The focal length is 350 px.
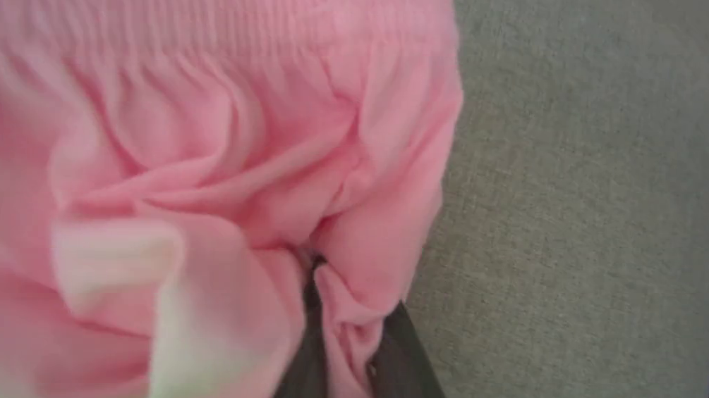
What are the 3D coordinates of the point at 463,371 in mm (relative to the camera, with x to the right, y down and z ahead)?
(34, 54, 106)

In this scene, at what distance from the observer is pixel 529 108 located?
0.137 m

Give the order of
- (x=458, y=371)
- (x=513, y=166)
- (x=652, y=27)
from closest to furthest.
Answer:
(x=458, y=371) < (x=513, y=166) < (x=652, y=27)

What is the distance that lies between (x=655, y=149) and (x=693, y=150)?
0.078 feet

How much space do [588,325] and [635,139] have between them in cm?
8.3

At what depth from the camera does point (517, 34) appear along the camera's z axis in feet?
0.481

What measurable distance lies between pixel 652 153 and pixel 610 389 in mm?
97

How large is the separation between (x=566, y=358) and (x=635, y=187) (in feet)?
0.248

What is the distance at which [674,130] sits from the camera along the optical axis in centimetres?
14.6

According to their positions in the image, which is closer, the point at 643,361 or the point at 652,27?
the point at 643,361

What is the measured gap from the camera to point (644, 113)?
145 mm

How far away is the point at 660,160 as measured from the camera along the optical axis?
14.0 centimetres

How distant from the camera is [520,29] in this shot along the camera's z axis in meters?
0.148

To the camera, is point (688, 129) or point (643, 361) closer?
point (643, 361)

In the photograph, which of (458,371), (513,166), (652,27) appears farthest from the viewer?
(652,27)

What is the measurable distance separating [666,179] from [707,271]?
1.68 inches

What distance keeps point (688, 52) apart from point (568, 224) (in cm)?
12.2

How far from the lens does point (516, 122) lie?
0.134m

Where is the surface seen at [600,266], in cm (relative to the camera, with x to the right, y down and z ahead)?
(9.1, 2.5, 12.3)

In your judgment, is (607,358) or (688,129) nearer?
(607,358)

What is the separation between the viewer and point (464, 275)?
4.49 inches

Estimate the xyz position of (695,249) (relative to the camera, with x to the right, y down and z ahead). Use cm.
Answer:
(14.2, 2.1, 13.5)

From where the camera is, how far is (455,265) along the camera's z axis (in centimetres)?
11.5
